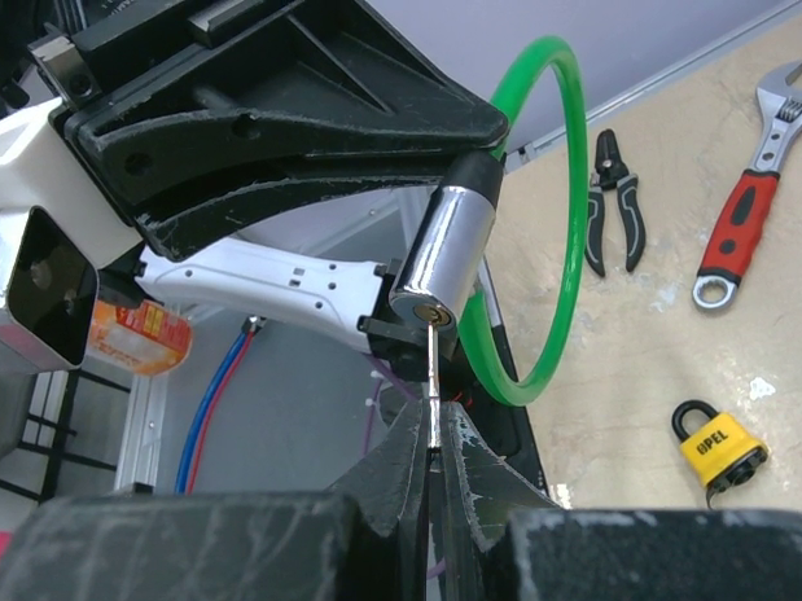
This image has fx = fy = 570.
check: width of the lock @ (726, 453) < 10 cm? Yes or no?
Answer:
yes
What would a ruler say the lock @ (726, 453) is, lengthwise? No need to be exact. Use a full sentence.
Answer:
The longest side of the lock @ (726, 453) is approximately 7 cm.
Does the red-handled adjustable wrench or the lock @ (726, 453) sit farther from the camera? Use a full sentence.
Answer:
Of the two, the red-handled adjustable wrench and the lock @ (726, 453), the farther is the red-handled adjustable wrench.
